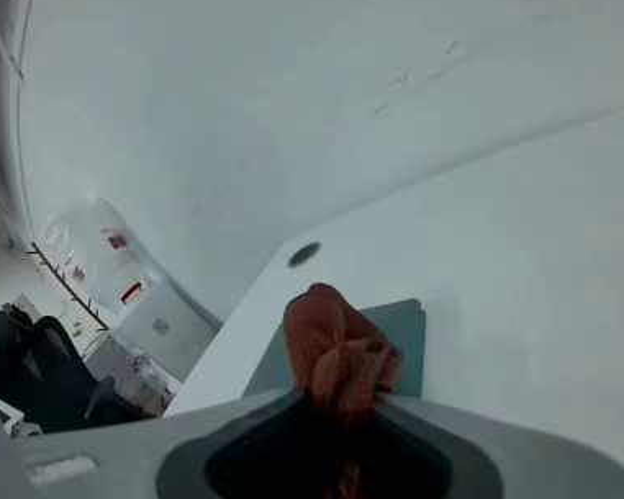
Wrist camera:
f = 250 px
the spot at (162, 234) camera range ... 86.3 centimetres.
the spot at (475, 341) depth from viewpoint ... 13.9 centimetres.
depth of the notebook at (400, 332) ... 16.6 centimetres.
3D distance between the spot at (148, 193) and the notebook at (400, 332) ... 90.1 centimetres.
the spot at (148, 193) vs the spot at (400, 341) closest ... The spot at (400, 341).
